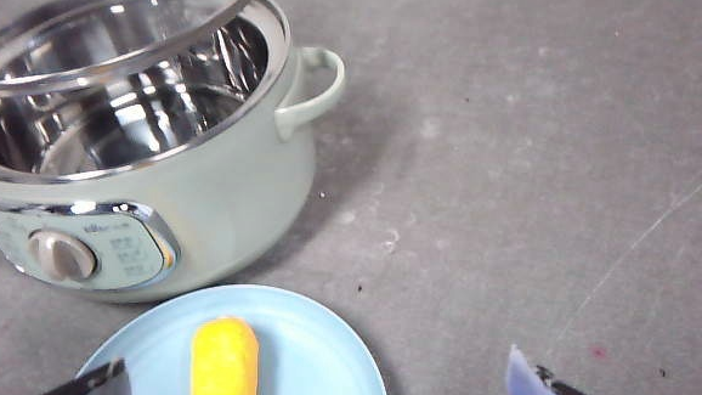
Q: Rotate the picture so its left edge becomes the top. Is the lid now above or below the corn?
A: above
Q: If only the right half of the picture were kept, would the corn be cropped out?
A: yes
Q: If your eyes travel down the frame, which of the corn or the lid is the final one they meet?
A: the corn
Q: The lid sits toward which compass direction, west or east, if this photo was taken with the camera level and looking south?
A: east
